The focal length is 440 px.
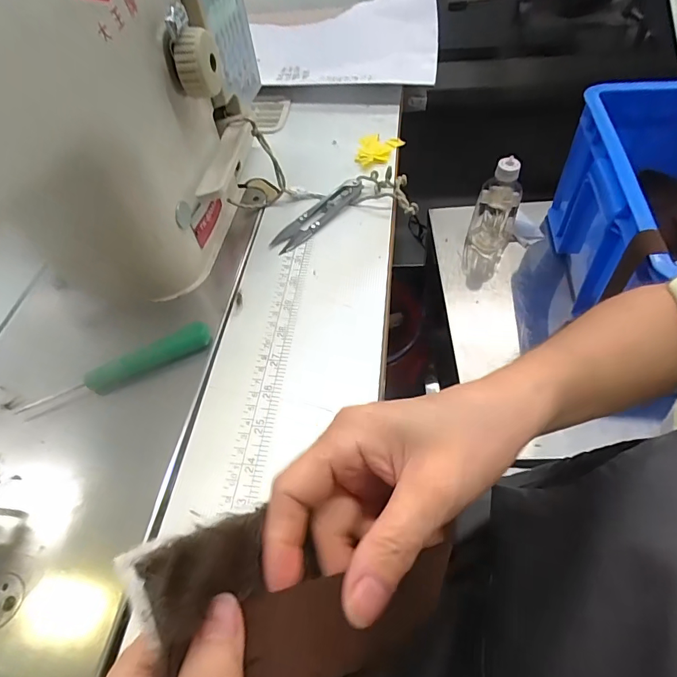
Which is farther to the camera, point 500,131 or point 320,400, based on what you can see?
point 500,131

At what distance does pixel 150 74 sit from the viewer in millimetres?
280

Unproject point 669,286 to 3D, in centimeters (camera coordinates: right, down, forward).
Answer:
(21.6, -3.4, 29.0)

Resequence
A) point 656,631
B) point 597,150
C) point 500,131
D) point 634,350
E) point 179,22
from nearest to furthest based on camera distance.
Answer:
point 656,631, point 634,350, point 179,22, point 597,150, point 500,131

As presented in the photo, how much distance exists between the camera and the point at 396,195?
0.394m

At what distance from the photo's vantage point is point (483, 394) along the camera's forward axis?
0.190 meters

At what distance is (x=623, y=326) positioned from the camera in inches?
10.86

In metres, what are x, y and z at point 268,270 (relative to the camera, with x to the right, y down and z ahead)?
(-0.059, -0.056, 0.371)

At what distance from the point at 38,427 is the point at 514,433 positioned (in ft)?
0.971

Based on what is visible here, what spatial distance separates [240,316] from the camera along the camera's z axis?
0.343 meters

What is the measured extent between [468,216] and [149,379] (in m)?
0.615

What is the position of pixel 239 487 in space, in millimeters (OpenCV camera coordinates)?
(-59, 89, 265)

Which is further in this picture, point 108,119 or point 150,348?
point 150,348

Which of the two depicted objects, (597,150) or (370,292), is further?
(597,150)

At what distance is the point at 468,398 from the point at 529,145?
4.832 feet

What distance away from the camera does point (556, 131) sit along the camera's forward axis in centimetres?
135.4

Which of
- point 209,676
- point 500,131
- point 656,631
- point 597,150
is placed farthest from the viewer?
point 500,131

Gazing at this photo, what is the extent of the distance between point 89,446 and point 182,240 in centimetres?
15.9

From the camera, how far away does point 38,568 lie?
0.250 metres

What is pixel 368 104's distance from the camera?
0.508 meters

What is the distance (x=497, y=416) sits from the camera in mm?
183

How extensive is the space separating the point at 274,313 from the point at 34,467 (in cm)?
18.6
